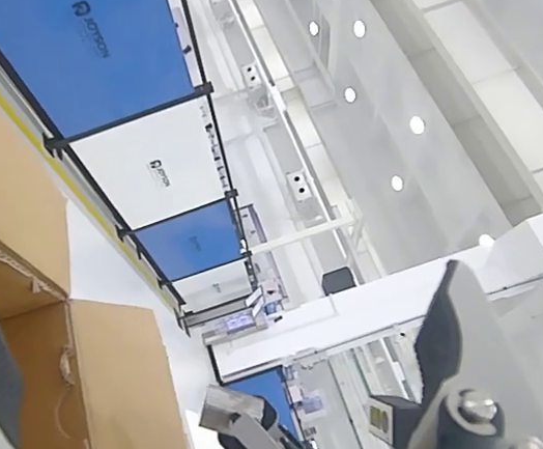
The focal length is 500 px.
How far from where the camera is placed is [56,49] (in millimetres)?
2690

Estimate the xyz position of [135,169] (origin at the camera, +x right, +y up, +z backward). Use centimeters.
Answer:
(-106.7, 43.8, -384.4)

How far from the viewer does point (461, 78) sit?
27.119ft

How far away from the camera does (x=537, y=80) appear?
808.3 cm

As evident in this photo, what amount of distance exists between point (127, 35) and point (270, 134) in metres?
6.737

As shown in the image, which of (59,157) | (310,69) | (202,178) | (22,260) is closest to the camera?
(22,260)

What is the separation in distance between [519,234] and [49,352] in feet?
26.237

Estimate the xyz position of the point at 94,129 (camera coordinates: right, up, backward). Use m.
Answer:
(-1.207, 0.663, -3.309)

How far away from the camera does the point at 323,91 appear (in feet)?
33.023

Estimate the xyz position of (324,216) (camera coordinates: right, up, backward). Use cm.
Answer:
(96.2, 14.5, -924.4)

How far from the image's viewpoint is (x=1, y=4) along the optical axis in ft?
7.734

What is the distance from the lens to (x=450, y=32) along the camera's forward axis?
27.396 feet

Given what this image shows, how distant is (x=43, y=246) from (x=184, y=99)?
3.090m

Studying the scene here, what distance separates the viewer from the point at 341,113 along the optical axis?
10033 mm

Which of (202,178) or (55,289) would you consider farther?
(202,178)

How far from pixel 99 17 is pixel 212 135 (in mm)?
1381

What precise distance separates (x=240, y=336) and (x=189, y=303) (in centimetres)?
149.8

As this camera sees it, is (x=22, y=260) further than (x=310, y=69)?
No

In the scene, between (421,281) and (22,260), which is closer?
(22,260)

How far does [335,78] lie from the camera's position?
10112 mm

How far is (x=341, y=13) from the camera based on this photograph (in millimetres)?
9791

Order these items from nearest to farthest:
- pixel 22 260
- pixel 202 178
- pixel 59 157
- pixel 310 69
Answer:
pixel 22 260 < pixel 59 157 < pixel 202 178 < pixel 310 69

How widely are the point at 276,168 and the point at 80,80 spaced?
637.5cm
